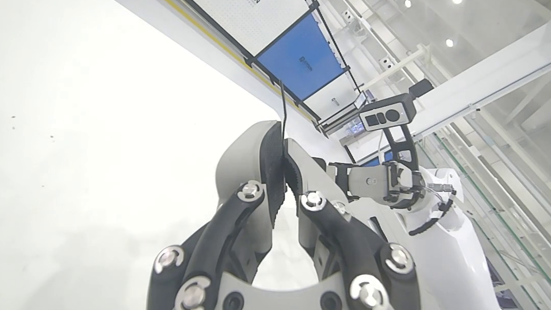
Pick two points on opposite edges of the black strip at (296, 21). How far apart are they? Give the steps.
True size: about 83.9 cm
Edges: (257, 58), (318, 2)
Size in pixels = sqrt((318 - 257)^2 + (58 - 2)^2) = 83 px
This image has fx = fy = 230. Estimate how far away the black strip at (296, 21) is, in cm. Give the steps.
Distance from the camera = focal length * true size / size in pixels = 230 * 83.9 / 83 = 232.5 cm
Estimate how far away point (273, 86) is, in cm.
298.8
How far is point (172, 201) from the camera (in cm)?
28.8
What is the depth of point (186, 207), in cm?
30.1
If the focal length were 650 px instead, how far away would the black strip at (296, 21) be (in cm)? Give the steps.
Distance from the camera = focal length * true size / size in pixels = 650 * 83.9 / 83 = 657.0 cm
